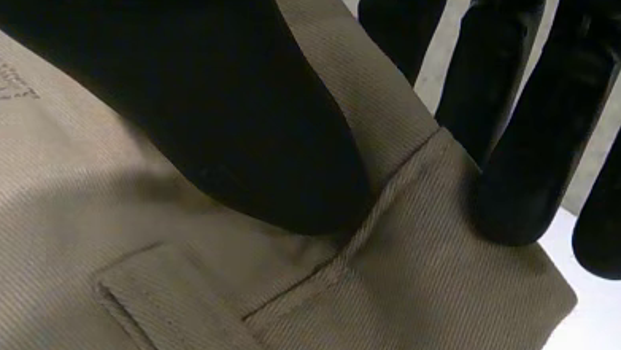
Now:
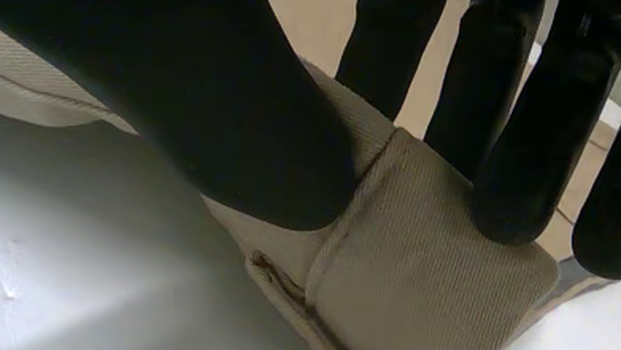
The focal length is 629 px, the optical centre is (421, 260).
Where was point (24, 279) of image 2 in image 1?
out of view
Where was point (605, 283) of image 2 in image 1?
out of view
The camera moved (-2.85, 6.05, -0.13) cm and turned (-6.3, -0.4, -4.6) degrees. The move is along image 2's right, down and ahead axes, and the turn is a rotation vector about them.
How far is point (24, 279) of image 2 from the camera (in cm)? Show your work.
Same point in image 1: out of view, so can't triangulate
Estimated depth ≈ 14.5 cm
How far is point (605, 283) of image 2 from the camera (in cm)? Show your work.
Same point in image 1: out of view, so can't triangulate
Estimated depth ≈ 30.1 cm
